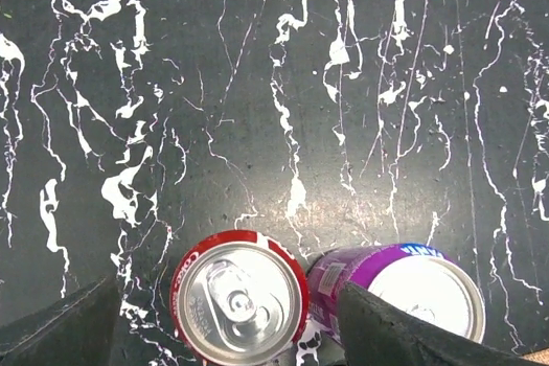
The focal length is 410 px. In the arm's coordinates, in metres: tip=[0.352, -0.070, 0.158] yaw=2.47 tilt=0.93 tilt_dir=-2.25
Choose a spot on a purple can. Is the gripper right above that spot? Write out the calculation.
Purple can: at (411, 276)
Where the gripper would land: (226, 285)
Error right in the image ~ 0.080 m
Error up in the image ~ 0.004 m
Image right, in the arm's axes = (cos(yaw), sin(yaw)) = (cos(2.47), sin(2.47)) = (-0.783, 0.622)
Image up, in the arm's axes = (-sin(yaw), cos(yaw)) = (-0.622, -0.783)
Move = error right * image right + error up * image up = 0.080 * (-0.783, 0.622) + 0.004 * (-0.622, -0.783) = (-0.065, 0.047) m
Goal = tip + move = (0.352, -0.070) + (-0.065, 0.047) = (0.287, -0.023) m
Length of the move = sqrt((-0.065)**2 + 0.047**2) = 0.080 m
Lined up (within 0.02 m)? 0.080 >= 0.02, so no
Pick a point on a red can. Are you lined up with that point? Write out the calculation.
Red can: at (239, 290)
Where the gripper would land: (226, 285)
Error right in the image ~ 0.006 m
Error up in the image ~ -0.001 m
Image right, in the arm's axes = (cos(yaw), sin(yaw)) = (cos(2.47), sin(2.47)) = (-0.783, 0.622)
Image up, in the arm's axes = (-sin(yaw), cos(yaw)) = (-0.622, -0.783)
Move = error right * image right + error up * image up = 0.006 * (-0.783, 0.622) + (-0.001) * (-0.622, -0.783) = (-0.004, 0.005) m
Goal = tip + move = (0.352, -0.070) + (-0.004, 0.005) = (0.348, -0.065) m
Length of the move = sqrt((-0.004)**2 + 0.005**2) = 0.006 m
Lined up (within 0.02 m)? 0.006 < 0.02, so yes
